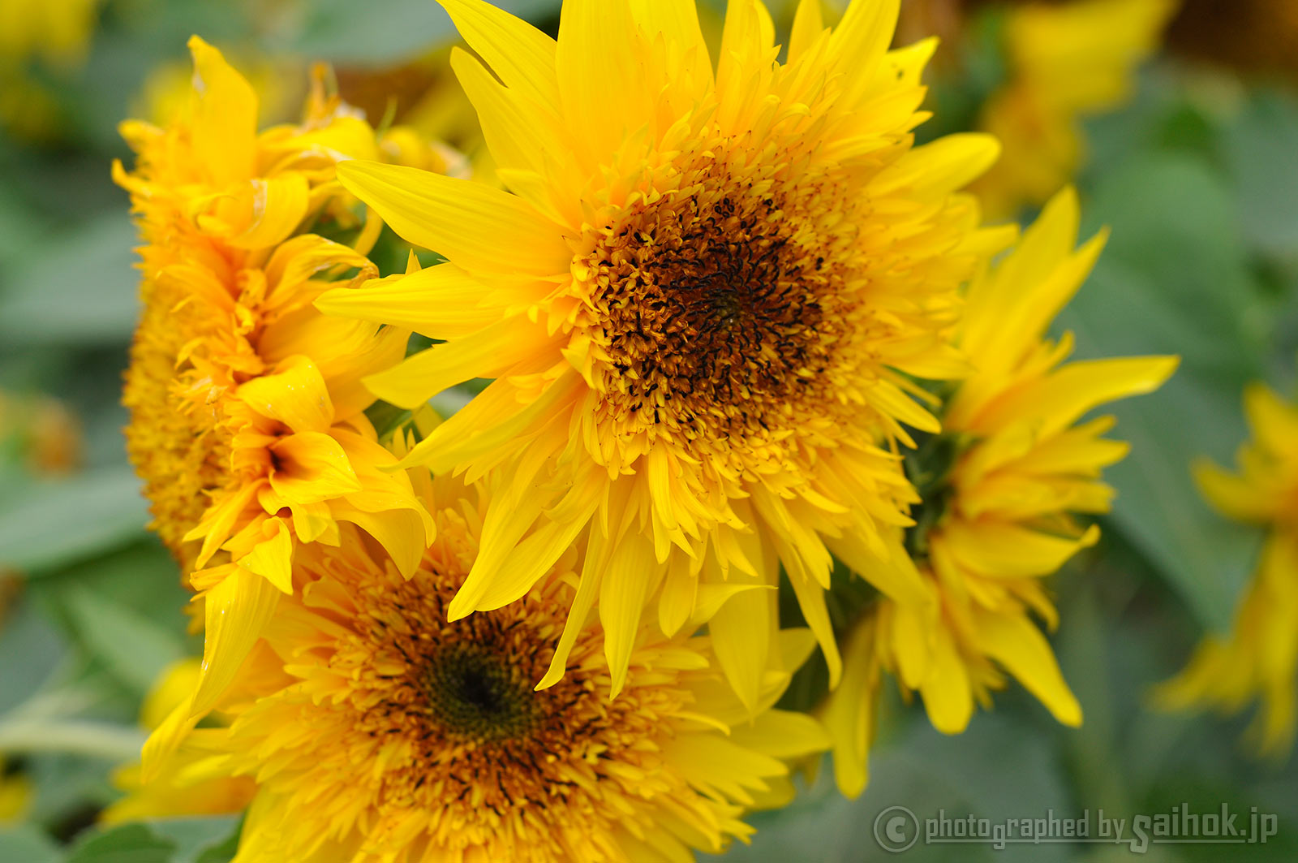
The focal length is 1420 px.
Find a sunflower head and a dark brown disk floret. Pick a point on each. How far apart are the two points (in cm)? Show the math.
Sunflower head: at (997, 502), depth ≈ 32.0 cm
Dark brown disk floret: at (714, 309), depth ≈ 30.2 cm
Difference across the image ≈ 7.7 cm
Depth difference = 32.0 - 30.2 = 1.8 cm
Distance = √(difference across the image² + depth difference²) = √(7.7² + 1.8²) = 7.9 cm
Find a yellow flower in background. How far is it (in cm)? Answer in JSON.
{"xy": [255, 355], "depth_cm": 28.3}
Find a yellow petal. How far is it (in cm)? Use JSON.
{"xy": [460, 218], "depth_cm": 26.3}
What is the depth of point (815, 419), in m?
0.303
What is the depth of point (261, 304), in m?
0.284
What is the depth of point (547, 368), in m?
0.274
